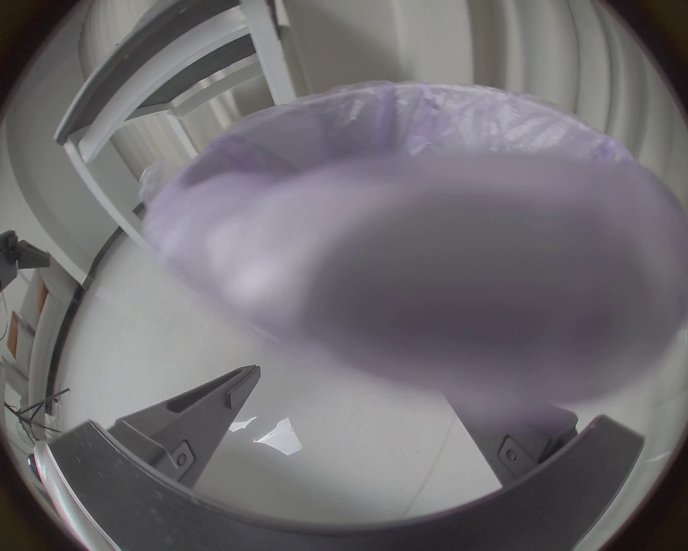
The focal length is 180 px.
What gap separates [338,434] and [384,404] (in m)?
0.065

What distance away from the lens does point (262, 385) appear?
8.96 inches

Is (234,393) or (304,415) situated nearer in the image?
(234,393)

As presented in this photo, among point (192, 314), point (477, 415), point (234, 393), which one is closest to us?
point (234, 393)

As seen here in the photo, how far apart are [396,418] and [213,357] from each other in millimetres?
299

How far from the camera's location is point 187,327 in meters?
0.315

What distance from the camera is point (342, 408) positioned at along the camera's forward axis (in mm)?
195

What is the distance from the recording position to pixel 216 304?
33.2 cm

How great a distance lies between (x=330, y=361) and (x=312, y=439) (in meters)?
0.103

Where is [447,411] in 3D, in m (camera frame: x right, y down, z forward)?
(0.119, 0.156, 0.167)

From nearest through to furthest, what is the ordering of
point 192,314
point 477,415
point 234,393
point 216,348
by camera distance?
point 234,393, point 477,415, point 216,348, point 192,314

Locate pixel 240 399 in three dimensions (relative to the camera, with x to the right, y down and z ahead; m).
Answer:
(-0.047, 0.056, 0.068)

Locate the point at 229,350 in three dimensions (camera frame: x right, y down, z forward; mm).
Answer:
(-192, 125, 268)

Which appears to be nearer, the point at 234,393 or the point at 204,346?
the point at 234,393

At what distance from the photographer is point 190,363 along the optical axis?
0.265 m

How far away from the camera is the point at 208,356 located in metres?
0.268

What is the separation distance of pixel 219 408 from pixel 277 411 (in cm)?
20.2

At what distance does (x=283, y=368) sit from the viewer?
0.778 feet

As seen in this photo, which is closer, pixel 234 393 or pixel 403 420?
pixel 234 393

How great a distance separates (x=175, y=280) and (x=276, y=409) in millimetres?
484

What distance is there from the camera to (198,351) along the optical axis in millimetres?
276

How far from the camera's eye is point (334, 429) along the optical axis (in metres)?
0.181

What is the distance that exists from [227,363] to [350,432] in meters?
0.216
